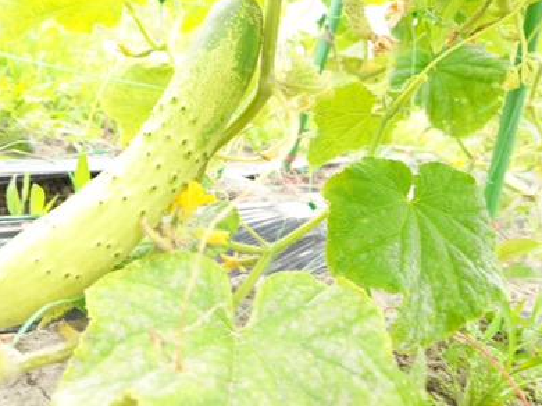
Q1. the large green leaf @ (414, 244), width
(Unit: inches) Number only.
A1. 4.4

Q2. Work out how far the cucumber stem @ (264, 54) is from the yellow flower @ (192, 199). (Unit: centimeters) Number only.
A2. 9.4

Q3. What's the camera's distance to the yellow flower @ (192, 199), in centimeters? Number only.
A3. 50.9

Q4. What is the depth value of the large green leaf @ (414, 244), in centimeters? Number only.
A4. 53.9

